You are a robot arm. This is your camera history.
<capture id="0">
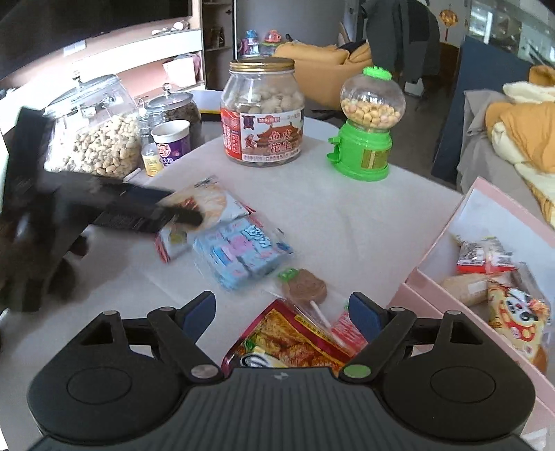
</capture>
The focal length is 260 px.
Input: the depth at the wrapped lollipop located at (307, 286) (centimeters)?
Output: Approximately 19.8 cm
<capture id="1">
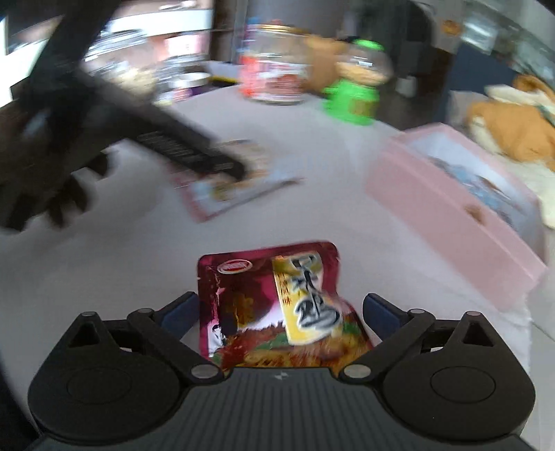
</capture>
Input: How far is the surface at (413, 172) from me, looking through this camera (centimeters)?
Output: Approximately 20.6 cm
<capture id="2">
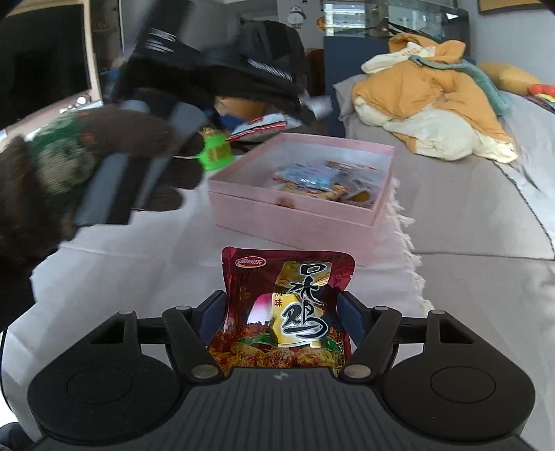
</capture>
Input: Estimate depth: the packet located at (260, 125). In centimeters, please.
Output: Approximately 24.3 cm
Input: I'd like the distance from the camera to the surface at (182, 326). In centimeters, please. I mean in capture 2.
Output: Approximately 7.7 cm
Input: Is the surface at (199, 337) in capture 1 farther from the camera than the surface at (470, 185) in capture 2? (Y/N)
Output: N
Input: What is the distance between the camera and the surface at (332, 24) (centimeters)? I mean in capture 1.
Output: Approximately 311.1 cm
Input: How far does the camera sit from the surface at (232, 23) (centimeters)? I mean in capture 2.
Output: Approximately 398.2 cm
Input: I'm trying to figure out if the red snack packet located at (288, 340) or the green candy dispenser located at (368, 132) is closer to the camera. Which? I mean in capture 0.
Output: The red snack packet
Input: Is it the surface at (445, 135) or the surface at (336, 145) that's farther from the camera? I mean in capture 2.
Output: The surface at (445, 135)
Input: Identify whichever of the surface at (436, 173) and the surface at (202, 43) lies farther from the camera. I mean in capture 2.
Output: The surface at (202, 43)
